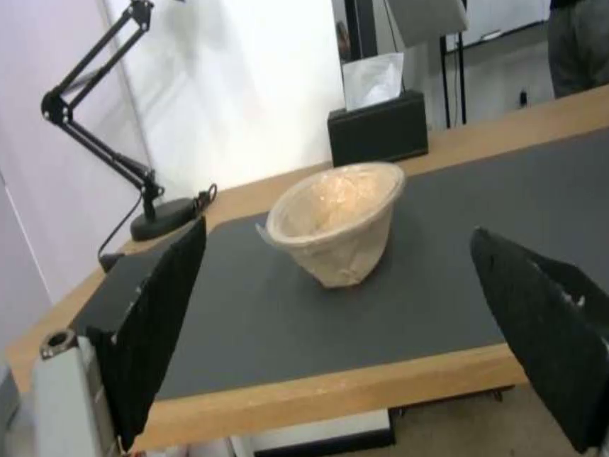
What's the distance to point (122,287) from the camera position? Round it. 9 cm
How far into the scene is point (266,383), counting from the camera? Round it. 30 cm
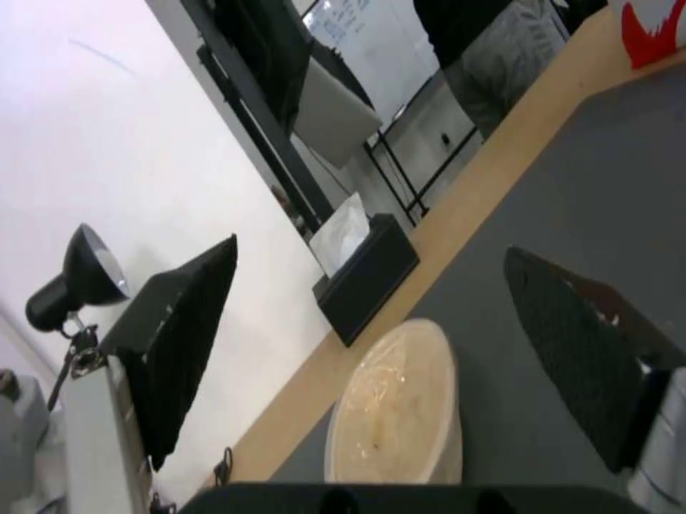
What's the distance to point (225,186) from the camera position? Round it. 76 cm
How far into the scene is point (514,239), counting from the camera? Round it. 49 cm
